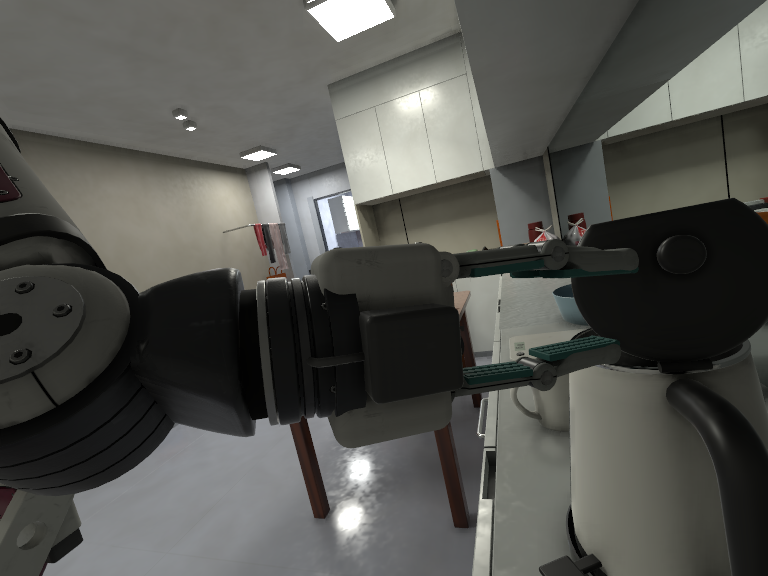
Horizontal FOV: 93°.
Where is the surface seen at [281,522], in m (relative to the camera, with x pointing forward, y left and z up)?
(1.724, 0.485, -1.110)

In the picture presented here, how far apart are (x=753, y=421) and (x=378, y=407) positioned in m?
0.27

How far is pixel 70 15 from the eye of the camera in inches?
71.05

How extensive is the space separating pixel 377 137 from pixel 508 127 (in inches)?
66.90

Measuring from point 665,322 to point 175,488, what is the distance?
272.6cm

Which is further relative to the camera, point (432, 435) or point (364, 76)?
point (364, 76)

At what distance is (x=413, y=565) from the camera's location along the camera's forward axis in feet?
4.43

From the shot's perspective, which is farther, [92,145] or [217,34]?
[92,145]

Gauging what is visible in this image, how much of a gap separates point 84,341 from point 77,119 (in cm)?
376.8

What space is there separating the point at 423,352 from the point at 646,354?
201mm

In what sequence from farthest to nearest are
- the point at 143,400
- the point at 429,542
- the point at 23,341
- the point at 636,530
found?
the point at 429,542 → the point at 636,530 → the point at 143,400 → the point at 23,341

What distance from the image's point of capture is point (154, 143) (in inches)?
141.58

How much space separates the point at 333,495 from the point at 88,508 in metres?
1.60

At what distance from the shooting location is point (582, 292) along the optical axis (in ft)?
0.84

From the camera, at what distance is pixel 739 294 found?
22.7 cm

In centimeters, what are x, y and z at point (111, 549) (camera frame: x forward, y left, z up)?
(179.6, 134.3, -128.9)

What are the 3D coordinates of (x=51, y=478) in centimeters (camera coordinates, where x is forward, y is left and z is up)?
(12.4, 11.3, -6.5)

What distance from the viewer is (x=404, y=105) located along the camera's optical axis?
2.99 m

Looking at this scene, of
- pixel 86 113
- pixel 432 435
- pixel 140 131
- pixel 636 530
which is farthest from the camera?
pixel 140 131

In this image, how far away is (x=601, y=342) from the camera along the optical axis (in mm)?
205

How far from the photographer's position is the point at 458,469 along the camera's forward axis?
1.45 meters

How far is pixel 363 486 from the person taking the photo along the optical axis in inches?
72.96

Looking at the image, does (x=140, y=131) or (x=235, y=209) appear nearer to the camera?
(x=140, y=131)
